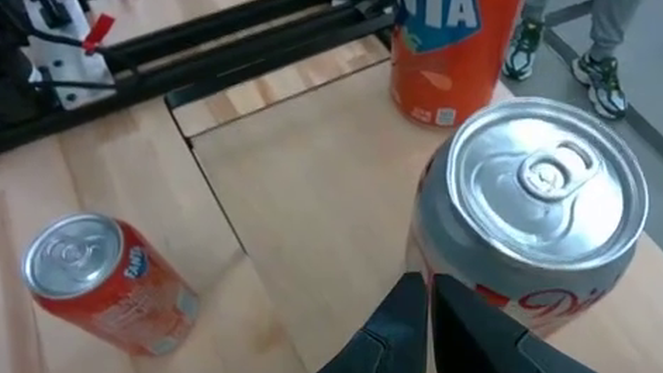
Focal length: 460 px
What does the tall can at (x=102, y=279) measure across? (in cm) A rough figure will do. Leave out the unit. 7
How far does the camera sit from the orange can at (x=458, y=3)? (in cm) A rough figure will do. Leave out the unit. 20
wondering how long the tall can at (x=102, y=279) is
(in cm) A rough figure will do. Leave out the unit. 12
